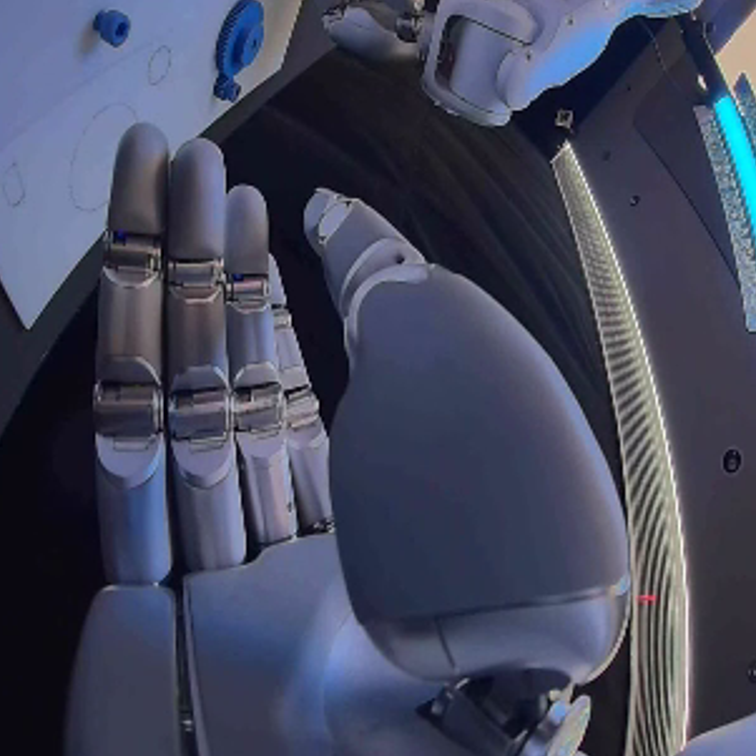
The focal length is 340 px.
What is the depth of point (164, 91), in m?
0.20
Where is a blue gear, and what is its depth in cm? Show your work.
Location: (239, 38)
Edge pixels: (216, 93), (257, 2)
Span in the image = √((257 − 216)² + (93 − 2)²) = 100 px
Physical span ≈ 7.5 cm
Depth = focal length × physical span ÷ span in the image = 340 × 7.5 ÷ 100 = 25.5 cm
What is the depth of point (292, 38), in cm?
39.7
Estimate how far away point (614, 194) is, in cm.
213.7
